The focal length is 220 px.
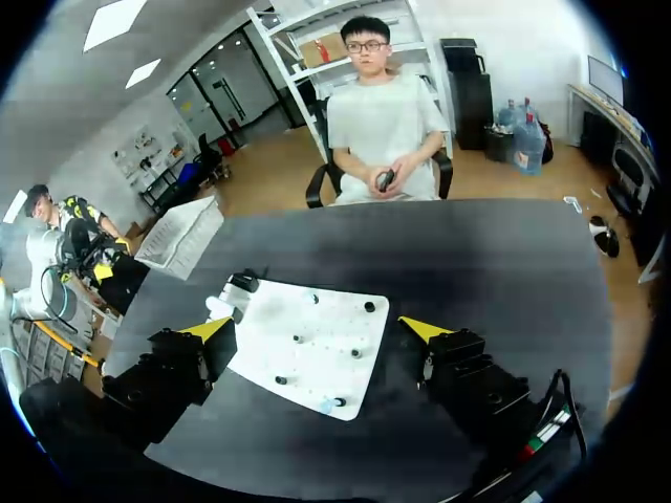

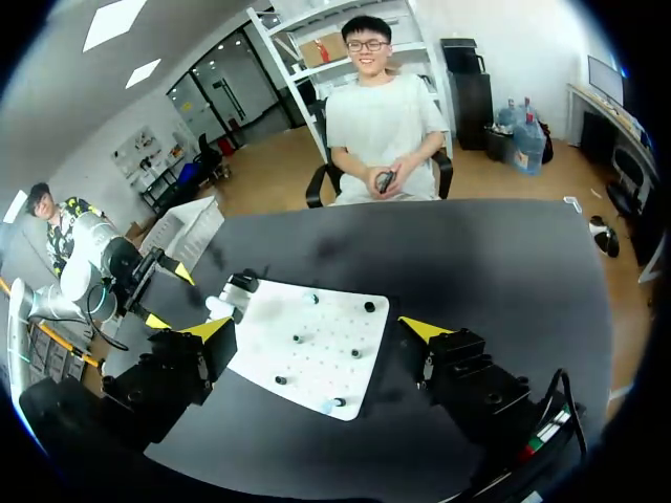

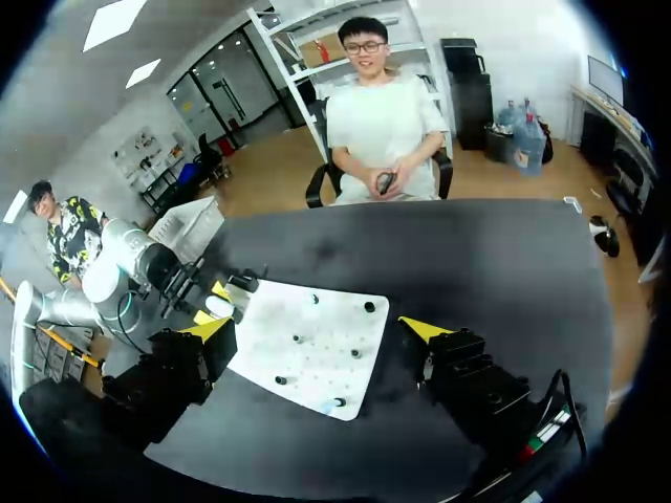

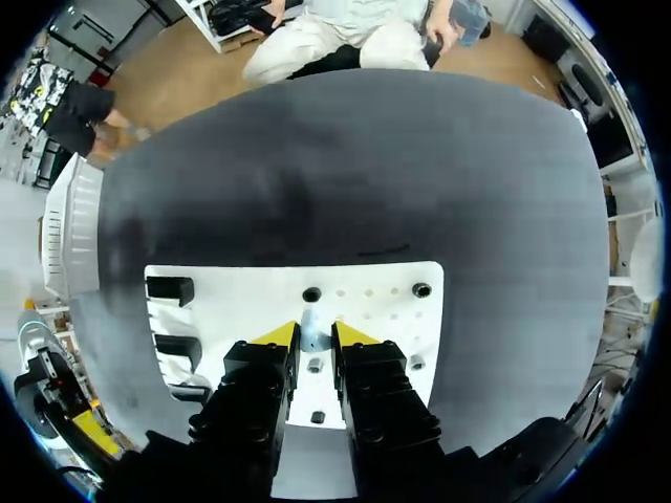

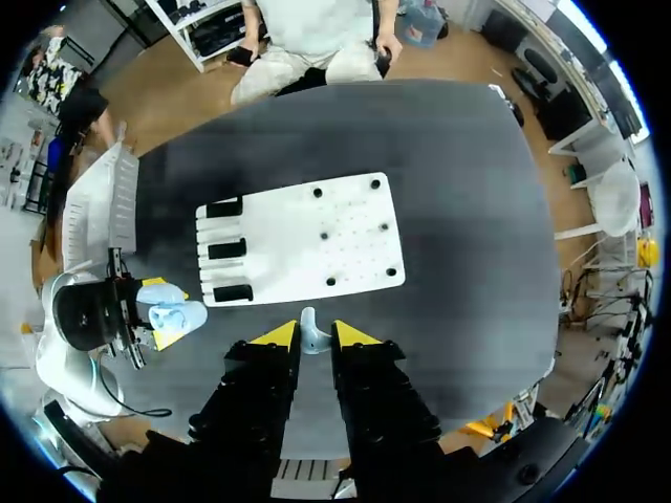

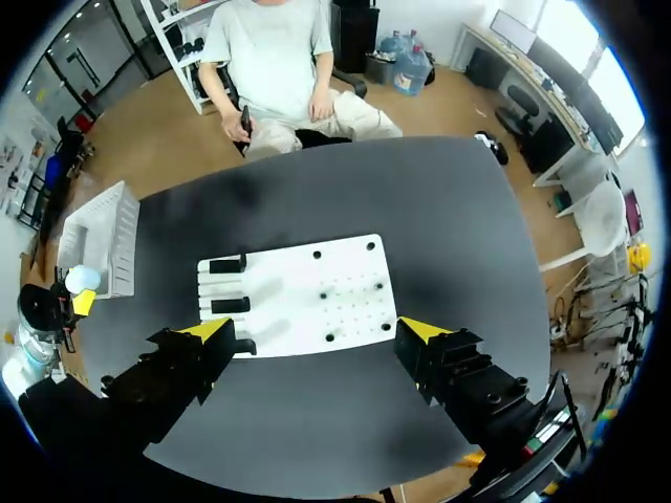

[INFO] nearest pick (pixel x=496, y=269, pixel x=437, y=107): Pixel x=496, y=269.
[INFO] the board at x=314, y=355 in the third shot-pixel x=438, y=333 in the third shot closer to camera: Pixel x=438, y=333 in the third shot.
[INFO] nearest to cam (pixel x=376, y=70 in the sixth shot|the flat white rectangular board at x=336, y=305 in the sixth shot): The flat white rectangular board at x=336, y=305 in the sixth shot.
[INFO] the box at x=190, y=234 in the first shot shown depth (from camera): 19 inches.
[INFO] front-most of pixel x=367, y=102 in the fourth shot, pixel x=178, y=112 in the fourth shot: Pixel x=367, y=102 in the fourth shot.
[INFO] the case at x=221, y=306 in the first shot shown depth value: 12 inches.
